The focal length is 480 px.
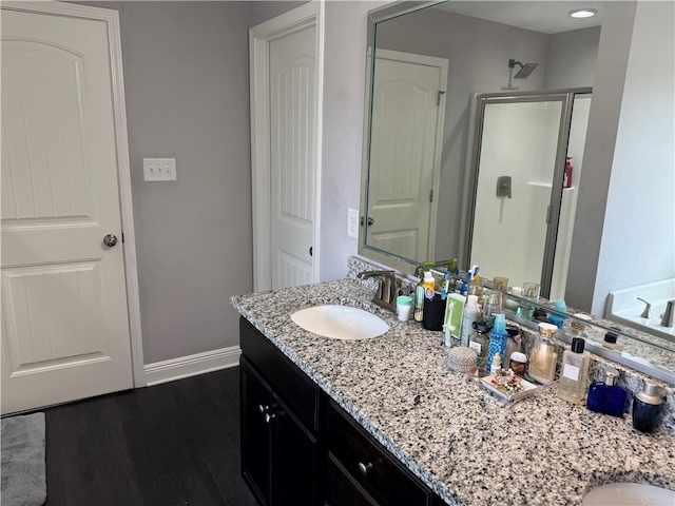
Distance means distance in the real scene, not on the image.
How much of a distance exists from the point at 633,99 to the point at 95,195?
2.42 metres

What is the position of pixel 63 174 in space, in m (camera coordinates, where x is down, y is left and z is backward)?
(-0.40, 1.40, -2.43)

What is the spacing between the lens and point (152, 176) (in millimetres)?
2664

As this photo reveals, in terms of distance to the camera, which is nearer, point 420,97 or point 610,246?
point 610,246

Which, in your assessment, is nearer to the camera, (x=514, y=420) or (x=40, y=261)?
(x=514, y=420)

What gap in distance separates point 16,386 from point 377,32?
2537 millimetres

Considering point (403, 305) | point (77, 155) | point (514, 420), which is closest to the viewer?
point (514, 420)

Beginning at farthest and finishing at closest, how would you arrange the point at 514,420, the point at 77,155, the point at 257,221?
1. the point at 257,221
2. the point at 77,155
3. the point at 514,420

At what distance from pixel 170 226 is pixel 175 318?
1.91 ft

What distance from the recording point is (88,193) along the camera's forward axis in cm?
250

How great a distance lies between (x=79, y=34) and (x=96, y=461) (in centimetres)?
205

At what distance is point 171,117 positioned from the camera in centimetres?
266

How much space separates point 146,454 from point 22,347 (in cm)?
92

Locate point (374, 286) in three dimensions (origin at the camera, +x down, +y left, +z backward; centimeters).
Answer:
(14, -16, -201)

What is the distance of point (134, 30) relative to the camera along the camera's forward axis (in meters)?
2.47

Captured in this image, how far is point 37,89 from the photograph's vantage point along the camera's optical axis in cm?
230

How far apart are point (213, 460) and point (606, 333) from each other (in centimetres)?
181

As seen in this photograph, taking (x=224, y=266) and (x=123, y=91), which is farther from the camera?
(x=224, y=266)

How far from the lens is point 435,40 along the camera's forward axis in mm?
1679

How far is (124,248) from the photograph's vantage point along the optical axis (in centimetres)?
266

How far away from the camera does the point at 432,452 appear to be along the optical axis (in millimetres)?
958

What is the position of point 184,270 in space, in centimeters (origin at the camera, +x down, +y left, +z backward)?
(11, 93, -290)

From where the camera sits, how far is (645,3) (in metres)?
1.07
